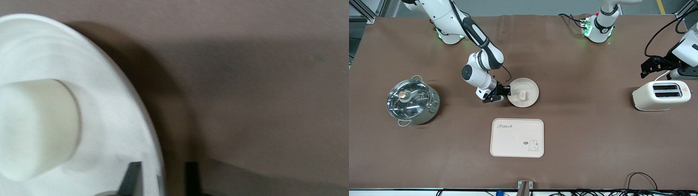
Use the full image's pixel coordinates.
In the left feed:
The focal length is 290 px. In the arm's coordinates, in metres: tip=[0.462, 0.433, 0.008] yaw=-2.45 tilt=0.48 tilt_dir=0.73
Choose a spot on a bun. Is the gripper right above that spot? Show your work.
Bun: at (35, 128)
Where the gripper would land: (170, 171)
Gap right in the image ~ -0.059 m
Gap up in the image ~ 0.032 m
Image right, in the arm's axes = (cos(yaw), sin(yaw)) = (cos(-2.45), sin(-2.45)) = (-0.770, -0.638)
Image up, in the arm's axes = (-sin(yaw), cos(yaw)) = (0.638, -0.770)
Move = gap right * image right + gap up * image up = -0.059 * (-0.770, -0.638) + 0.032 * (0.638, -0.770) = (0.066, 0.013) m
Target = tip + move = (0.462, 0.433) + (0.066, 0.013) = (0.528, 0.446) m
Length of the move = sqrt(0.066**2 + 0.013**2) = 0.067 m
Lined up (within 0.02 m)? 0.067 >= 0.02, so no
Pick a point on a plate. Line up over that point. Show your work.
Plate: at (54, 43)
Where the gripper would land: (170, 171)
Gap right in the image ~ -0.071 m
Gap up in the image ~ 0.077 m
Image right, in the arm's axes = (cos(yaw), sin(yaw)) = (cos(-2.45), sin(-2.45)) = (-0.770, -0.638)
Image up, in the arm's axes = (-sin(yaw), cos(yaw)) = (0.638, -0.770)
Move = gap right * image right + gap up * image up = -0.071 * (-0.770, -0.638) + 0.077 * (0.638, -0.770) = (0.104, -0.014) m
Target = tip + move = (0.462, 0.433) + (0.104, -0.014) = (0.566, 0.419) m
Length of the move = sqrt(0.104**2 + (-0.014)**2) = 0.105 m
Lined up before moving (within 0.02 m)? 0.105 >= 0.02, so no
